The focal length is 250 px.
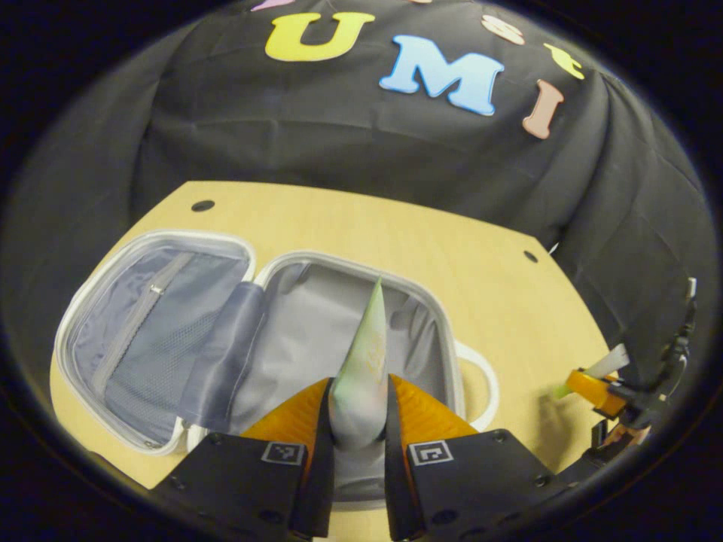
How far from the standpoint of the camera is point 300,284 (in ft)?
1.14

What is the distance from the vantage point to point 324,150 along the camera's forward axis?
768 mm

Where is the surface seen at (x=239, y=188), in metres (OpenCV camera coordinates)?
(-0.368, -0.286, 0.626)

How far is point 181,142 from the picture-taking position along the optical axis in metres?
0.66

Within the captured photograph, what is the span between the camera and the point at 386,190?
0.89 meters

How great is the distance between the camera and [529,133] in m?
0.65

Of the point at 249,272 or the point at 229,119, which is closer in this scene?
the point at 249,272

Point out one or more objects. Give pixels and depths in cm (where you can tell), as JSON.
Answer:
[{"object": "open suitcase", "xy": [164, 331], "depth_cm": 21.3}, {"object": "green tube", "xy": [364, 361]}]

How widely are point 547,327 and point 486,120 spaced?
833 millimetres

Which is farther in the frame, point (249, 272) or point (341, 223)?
point (341, 223)

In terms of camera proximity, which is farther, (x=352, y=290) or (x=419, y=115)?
(x=419, y=115)

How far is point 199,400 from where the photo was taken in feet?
0.46

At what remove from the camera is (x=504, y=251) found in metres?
0.68

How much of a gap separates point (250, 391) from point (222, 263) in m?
0.22

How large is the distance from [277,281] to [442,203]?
830mm

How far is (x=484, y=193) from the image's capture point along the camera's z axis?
2.890 feet

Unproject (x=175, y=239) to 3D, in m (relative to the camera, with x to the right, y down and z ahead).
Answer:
(-0.312, -0.063, 0.314)

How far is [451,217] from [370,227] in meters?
0.36
